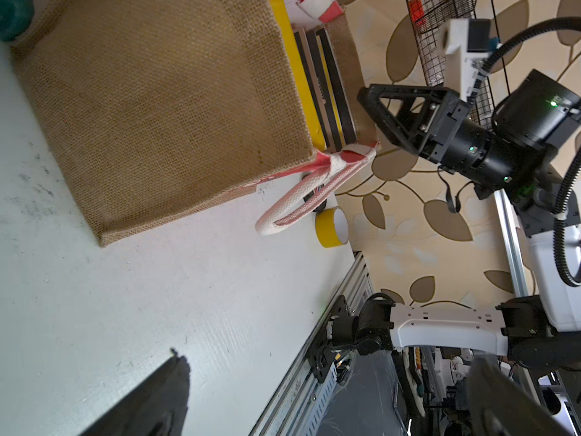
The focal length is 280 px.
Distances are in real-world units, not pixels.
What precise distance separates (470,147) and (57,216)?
42.4 centimetres

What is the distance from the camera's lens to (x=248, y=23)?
179mm

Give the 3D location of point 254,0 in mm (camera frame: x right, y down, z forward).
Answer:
(-20, -125, 174)

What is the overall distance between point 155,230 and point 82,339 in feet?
0.389

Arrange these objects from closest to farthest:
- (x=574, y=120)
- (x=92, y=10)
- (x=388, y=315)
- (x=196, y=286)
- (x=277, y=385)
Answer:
(x=92, y=10) < (x=574, y=120) < (x=196, y=286) < (x=277, y=385) < (x=388, y=315)

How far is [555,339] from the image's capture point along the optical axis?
0.351 m

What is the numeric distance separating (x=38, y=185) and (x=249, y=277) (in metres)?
0.267

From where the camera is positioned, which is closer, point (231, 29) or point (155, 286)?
point (231, 29)

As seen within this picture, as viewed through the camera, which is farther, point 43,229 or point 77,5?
point 43,229

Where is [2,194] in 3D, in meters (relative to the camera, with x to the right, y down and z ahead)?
(-0.229, -0.018, 0.262)

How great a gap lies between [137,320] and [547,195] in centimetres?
47.1

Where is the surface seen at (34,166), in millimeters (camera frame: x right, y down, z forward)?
(-221, -43, 280)

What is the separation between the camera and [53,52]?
0.817 feet

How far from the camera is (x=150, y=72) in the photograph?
0.705 ft

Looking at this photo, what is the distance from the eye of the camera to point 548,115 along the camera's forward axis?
0.263 metres

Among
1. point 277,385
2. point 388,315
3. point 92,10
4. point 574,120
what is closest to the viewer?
point 92,10

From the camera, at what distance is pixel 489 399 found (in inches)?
2.92

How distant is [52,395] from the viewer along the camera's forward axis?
0.261 meters

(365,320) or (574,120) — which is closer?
(574,120)

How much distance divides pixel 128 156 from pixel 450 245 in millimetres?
762

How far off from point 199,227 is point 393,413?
31.76 inches

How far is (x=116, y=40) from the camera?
217 mm

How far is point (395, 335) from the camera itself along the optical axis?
503 millimetres
